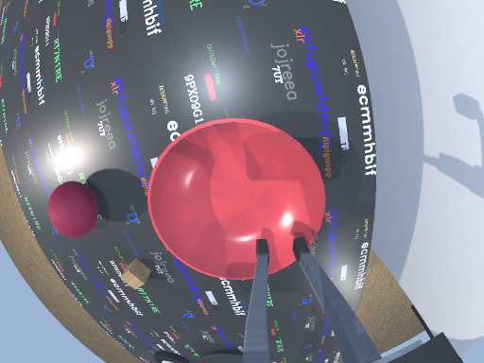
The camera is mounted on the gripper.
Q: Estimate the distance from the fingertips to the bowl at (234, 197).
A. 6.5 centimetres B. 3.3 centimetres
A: A
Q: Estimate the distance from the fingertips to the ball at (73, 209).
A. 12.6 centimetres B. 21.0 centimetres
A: B
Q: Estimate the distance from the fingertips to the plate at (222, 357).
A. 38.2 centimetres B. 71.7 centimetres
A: A
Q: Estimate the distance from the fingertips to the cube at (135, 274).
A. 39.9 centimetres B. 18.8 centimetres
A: B
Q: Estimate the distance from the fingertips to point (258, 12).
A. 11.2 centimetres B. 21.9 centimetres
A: B
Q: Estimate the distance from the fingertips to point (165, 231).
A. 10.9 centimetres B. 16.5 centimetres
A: A
